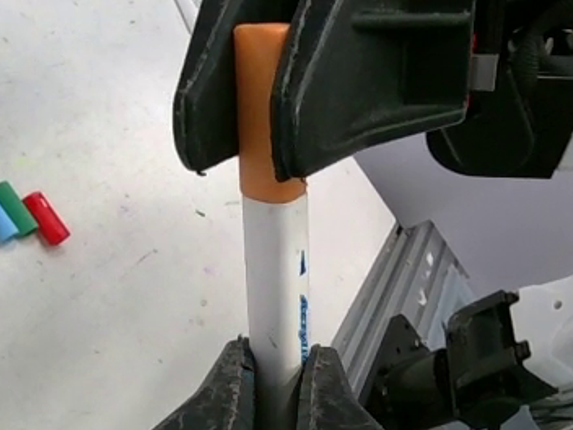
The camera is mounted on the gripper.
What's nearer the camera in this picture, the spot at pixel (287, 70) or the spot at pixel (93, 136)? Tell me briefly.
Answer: The spot at pixel (287, 70).
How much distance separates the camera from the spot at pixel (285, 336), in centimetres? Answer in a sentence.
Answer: Its depth is about 13.0 cm.
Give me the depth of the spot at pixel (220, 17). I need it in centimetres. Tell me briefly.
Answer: About 11.6 cm.
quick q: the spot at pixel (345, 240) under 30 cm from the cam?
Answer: No
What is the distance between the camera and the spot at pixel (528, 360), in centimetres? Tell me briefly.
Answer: 43.4 cm.
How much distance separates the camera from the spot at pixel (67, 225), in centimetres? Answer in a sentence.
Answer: I'd say 38.4 cm.
